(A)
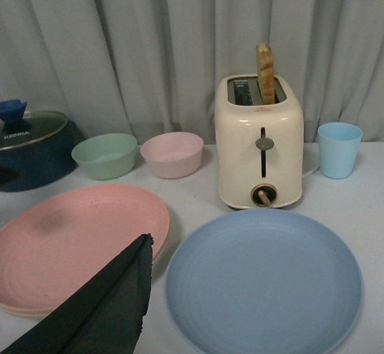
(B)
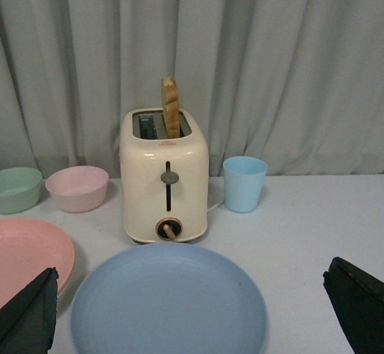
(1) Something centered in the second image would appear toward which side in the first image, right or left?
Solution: Right
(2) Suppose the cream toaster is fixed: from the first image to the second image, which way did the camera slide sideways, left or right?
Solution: Right
